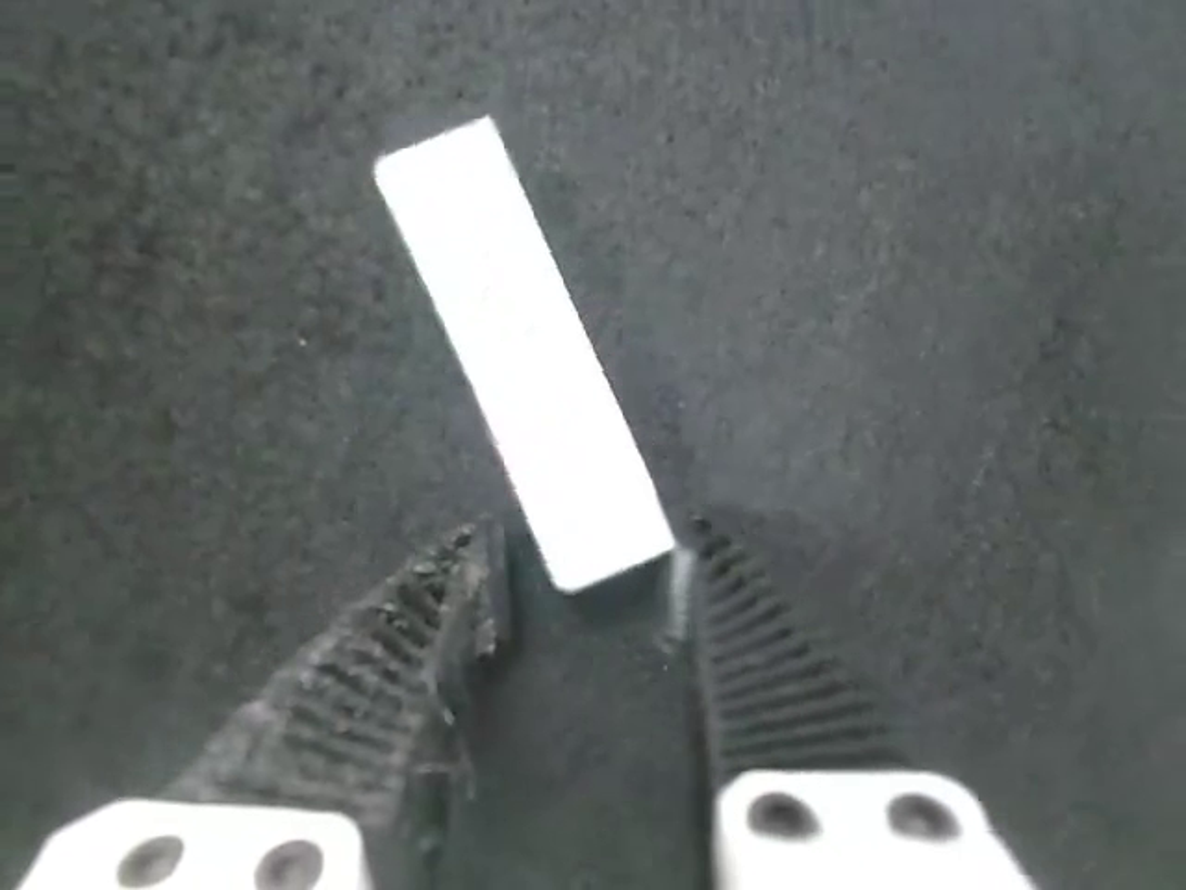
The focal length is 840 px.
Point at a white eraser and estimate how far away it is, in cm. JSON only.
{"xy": [519, 353], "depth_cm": 13.6}
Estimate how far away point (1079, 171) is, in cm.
14.6
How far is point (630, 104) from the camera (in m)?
0.14
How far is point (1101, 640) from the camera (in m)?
0.15
